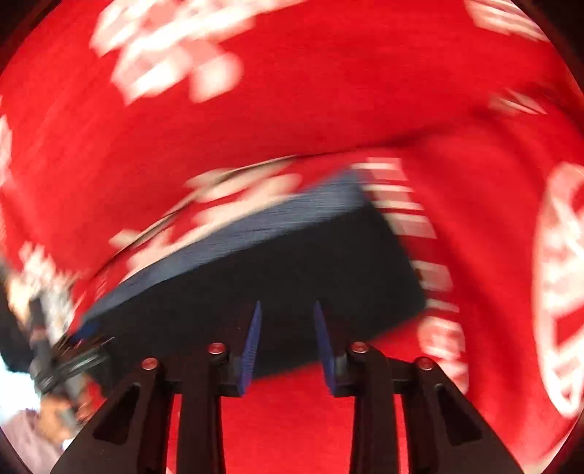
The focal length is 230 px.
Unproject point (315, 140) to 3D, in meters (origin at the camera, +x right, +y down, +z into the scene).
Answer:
(0.028, -0.112, 0.213)

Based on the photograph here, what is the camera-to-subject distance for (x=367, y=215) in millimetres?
175

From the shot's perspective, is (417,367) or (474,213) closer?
(417,367)

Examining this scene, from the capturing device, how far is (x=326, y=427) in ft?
0.435

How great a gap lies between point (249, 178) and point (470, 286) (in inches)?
9.72

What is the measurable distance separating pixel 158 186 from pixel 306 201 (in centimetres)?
19.6

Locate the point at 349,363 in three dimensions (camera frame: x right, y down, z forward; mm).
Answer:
(22, 41, 71)

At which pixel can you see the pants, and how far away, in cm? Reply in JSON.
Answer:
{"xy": [292, 263], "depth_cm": 18.7}

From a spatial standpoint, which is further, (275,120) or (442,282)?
(275,120)

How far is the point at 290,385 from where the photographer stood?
156 millimetres

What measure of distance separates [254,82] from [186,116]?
7.4 centimetres

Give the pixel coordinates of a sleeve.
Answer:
(26,434)

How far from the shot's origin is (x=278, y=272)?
0.621ft

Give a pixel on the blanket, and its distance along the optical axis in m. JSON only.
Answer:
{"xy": [328, 91], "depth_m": 0.164}

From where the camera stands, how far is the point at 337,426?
0.130 meters

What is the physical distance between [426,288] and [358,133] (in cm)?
16.0

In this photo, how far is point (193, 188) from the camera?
267 mm

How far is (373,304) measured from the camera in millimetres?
153

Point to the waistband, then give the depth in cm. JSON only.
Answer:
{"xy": [255, 226], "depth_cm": 21.2}

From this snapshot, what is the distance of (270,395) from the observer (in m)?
0.158
